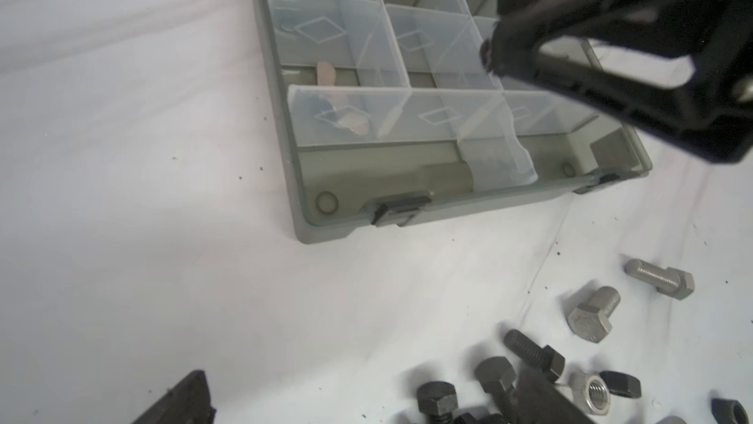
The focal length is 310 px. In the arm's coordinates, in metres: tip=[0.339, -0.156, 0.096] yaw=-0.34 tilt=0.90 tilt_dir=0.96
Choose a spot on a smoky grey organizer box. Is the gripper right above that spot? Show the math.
Smoky grey organizer box: at (412, 139)
Going straight down, the gripper lands at: (309, 372)
Gap right in the picture ≈ 0.070 m
Gap up in the picture ≈ 0.151 m
Picture right, in the arm's axes = (cos(yaw), sin(yaw)) = (cos(-0.34), sin(-0.34)) = (0.943, -0.333)
Picture up, in the arm's axes = (-sin(yaw), cos(yaw)) = (0.333, 0.943)
Move = gap right × picture right + gap up × picture up = 0.070 × (0.943, -0.333) + 0.151 × (0.333, 0.943) = (0.116, 0.119) m
New position = tip + move = (0.339, -0.156) + (0.116, 0.119) = (0.455, -0.037) m
Length of the move = √(0.116² + 0.119²) = 0.166 m
Lined up (within 0.02 m)? 0.166 ≥ 0.02, so no
